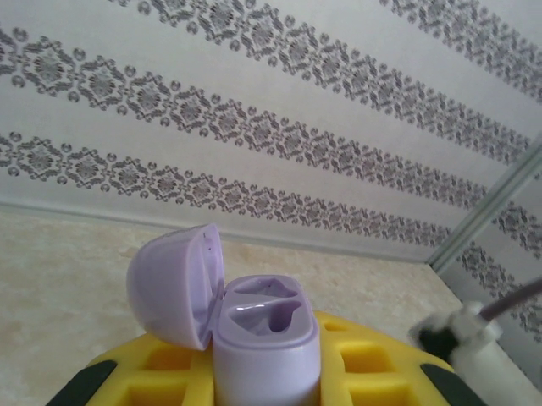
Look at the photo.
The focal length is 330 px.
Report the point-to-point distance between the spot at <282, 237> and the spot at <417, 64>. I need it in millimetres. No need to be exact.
403 millimetres
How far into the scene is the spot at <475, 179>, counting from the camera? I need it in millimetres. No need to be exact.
773 millimetres
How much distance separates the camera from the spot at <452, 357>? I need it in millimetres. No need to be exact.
190 millimetres
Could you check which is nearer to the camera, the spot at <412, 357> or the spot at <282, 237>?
The spot at <412, 357>
